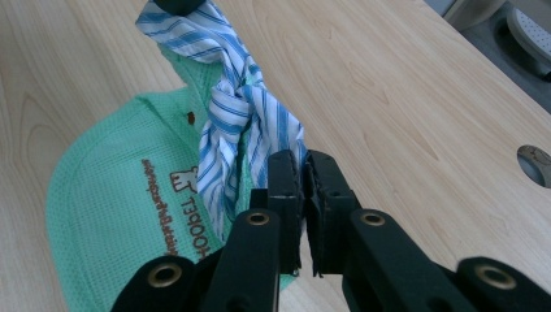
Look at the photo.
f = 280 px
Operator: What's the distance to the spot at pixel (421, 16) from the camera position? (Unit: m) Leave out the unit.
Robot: 0.374
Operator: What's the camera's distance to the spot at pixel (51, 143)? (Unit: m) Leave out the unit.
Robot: 0.201
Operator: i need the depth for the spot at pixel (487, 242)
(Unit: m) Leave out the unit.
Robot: 0.232
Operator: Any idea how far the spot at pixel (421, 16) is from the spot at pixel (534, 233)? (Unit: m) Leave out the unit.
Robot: 0.287
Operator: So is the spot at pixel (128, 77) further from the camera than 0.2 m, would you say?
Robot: Yes
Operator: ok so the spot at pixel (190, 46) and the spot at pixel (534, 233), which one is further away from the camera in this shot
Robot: spot at pixel (534, 233)
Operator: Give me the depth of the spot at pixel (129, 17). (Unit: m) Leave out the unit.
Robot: 0.271
